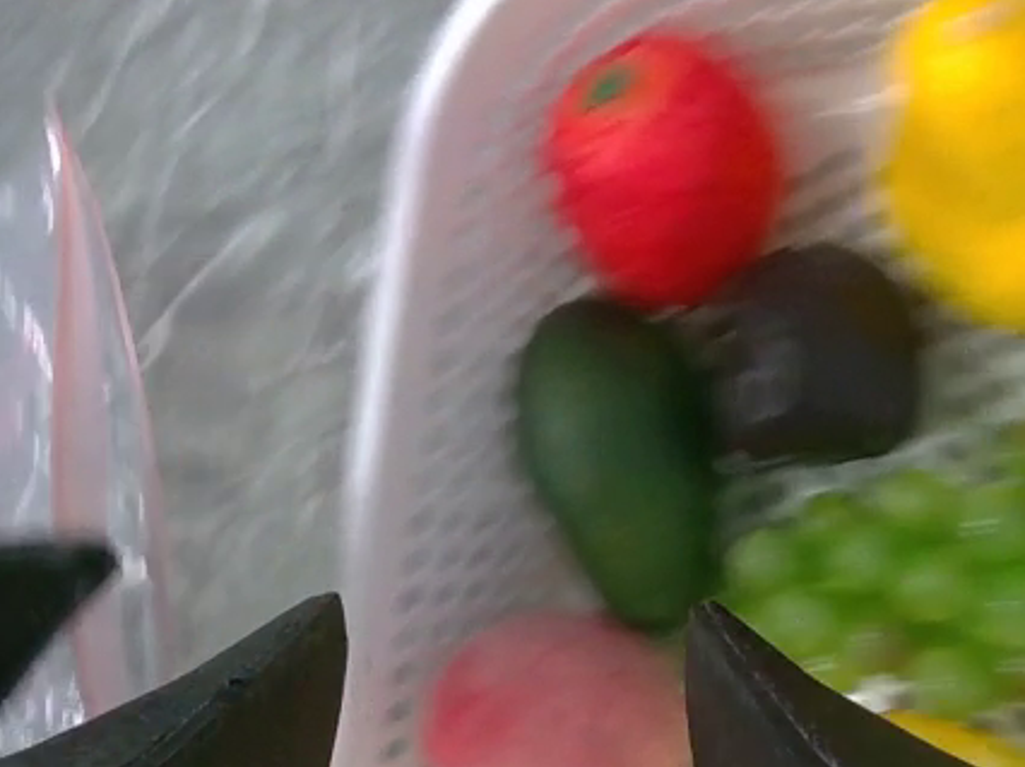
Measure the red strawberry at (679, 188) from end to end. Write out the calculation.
Physical size: about 6.4 cm
Edge pixels: (598, 58), (731, 272)
Size in pixels = sqrt((731 - 598)^2 + (272 - 58)^2) = 252 px
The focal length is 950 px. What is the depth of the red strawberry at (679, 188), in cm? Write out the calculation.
Depth = focal length * physical size / size in pixels = 950 * 6.4 / 252 = 24.1 cm
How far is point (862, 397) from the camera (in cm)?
22.2
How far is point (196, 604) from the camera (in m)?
0.447
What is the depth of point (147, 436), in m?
0.468
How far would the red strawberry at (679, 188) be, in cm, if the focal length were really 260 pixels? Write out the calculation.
Depth = focal length * physical size / size in pixels = 260 * 6.4 / 252 = 6.6 cm
